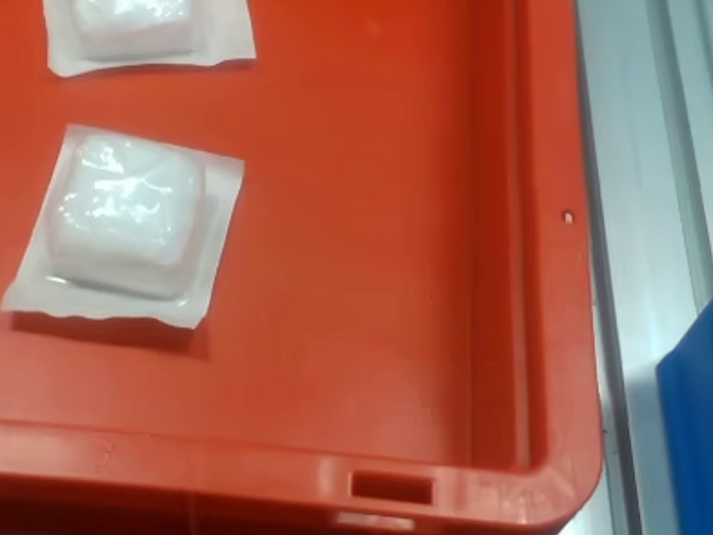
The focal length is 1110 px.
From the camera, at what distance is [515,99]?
386mm

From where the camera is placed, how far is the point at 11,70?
44.7 centimetres

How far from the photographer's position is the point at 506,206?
365 millimetres

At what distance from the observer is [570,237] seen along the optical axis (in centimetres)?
33.8

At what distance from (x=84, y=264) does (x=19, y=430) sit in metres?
0.11

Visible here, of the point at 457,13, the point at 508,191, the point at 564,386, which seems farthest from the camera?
the point at 457,13

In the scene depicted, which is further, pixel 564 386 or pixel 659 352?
pixel 659 352

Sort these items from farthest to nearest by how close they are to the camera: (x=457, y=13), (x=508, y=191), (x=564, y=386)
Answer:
(x=457, y=13)
(x=508, y=191)
(x=564, y=386)

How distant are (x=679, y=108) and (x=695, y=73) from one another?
0.072 ft

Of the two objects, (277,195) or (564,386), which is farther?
(277,195)

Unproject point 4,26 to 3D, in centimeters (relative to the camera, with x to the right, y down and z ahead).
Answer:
(-14.8, -10.1, 45.8)

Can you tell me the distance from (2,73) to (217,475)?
232mm

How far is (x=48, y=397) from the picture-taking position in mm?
377

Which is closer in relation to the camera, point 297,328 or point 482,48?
point 297,328

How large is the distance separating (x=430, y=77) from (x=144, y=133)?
0.12 metres

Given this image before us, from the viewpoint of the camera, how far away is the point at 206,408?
381 mm

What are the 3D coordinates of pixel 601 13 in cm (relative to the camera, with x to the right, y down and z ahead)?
(10.7, -11.2, 49.9)

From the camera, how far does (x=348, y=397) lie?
389mm

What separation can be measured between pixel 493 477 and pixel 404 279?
133 millimetres

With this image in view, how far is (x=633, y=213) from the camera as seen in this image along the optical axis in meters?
0.44

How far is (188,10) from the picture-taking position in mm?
449

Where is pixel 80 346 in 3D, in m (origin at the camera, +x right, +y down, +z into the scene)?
(-0.098, 0.028, 0.388)

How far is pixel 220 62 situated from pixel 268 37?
0.03 metres
